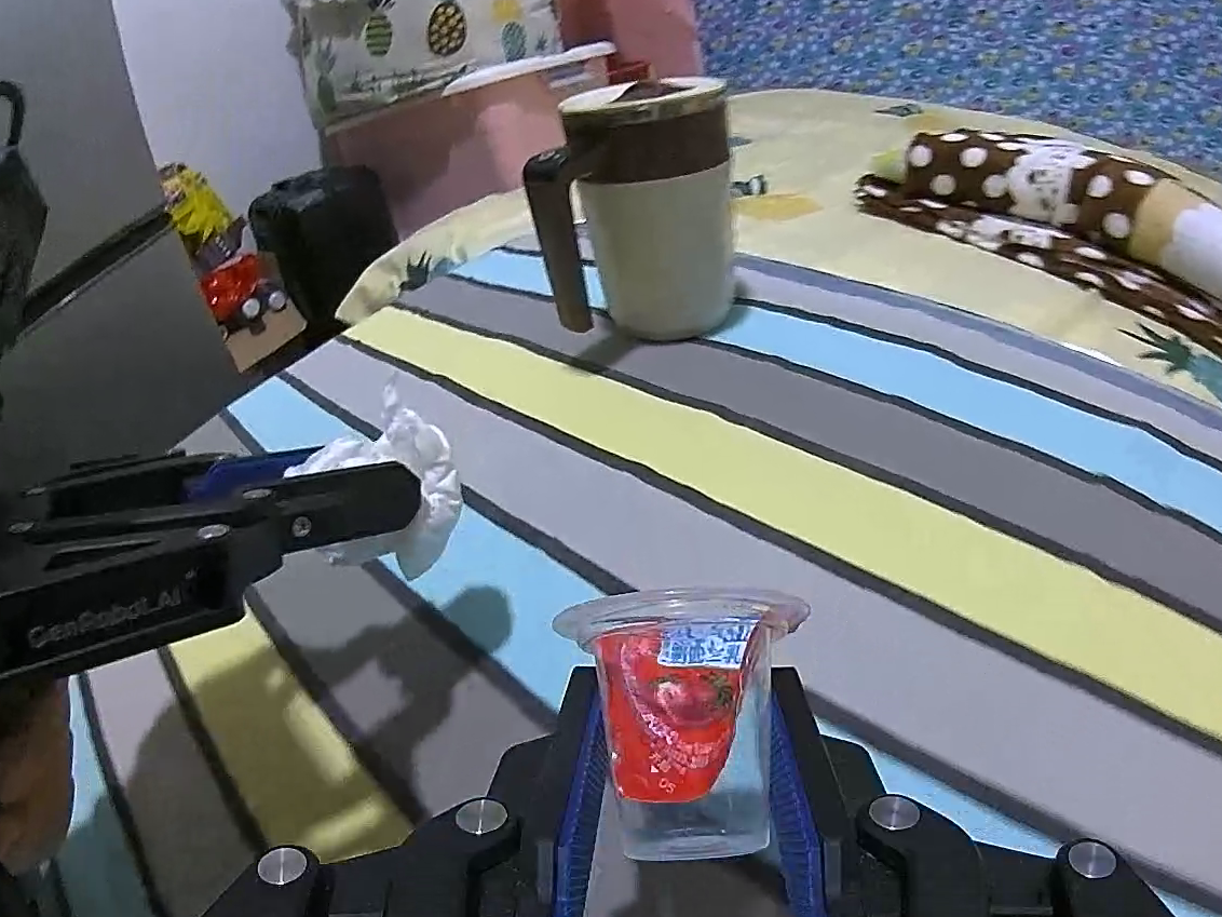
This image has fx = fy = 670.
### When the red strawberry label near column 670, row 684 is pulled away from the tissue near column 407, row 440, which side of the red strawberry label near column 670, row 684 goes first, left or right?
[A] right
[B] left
A

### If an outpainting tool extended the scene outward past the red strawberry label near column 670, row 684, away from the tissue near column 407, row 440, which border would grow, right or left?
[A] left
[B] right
B

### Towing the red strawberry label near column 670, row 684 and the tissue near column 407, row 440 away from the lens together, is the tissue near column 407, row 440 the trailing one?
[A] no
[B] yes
A

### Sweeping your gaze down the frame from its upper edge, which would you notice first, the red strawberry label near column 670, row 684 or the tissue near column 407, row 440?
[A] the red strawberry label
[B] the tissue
B

